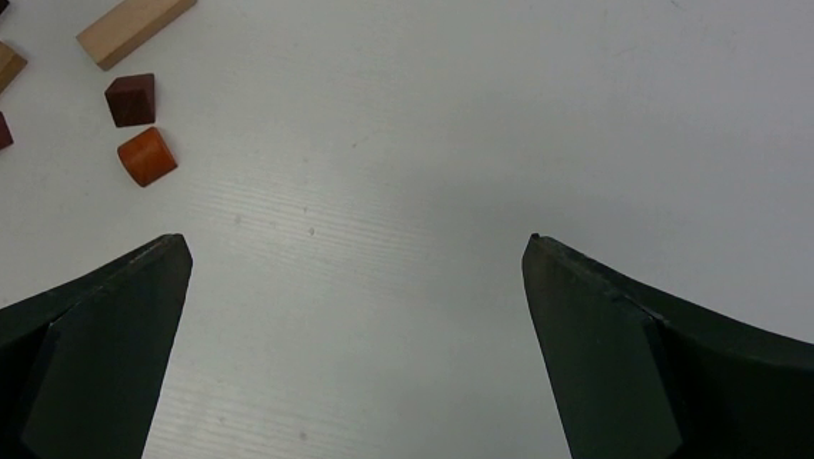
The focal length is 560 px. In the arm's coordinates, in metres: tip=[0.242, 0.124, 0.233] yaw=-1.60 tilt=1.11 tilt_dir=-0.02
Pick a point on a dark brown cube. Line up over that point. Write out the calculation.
Dark brown cube: at (130, 93)
Going straight down, the gripper lands at: (367, 287)
Offset right in the image ~ -0.165 m
Offset up in the image ~ 0.133 m
Image right, in the arm's axes = (cos(yaw), sin(yaw)) = (cos(-1.60), sin(-1.60)) = (-0.029, -1.000)
Image up, in the arm's axes = (-sin(yaw), cos(yaw)) = (1.000, -0.029)
Move = offset right * image right + offset up * image up = -0.165 * (-0.029, -1.000) + 0.133 * (1.000, -0.029) = (0.138, 0.161) m
Goal = tip + move = (0.242, 0.124) + (0.138, 0.161) = (0.380, 0.285) m
Length of the move = sqrt(0.138**2 + 0.161**2) = 0.212 m
Lined up already (within 0.02 m)? 0.212 >= 0.02, so no
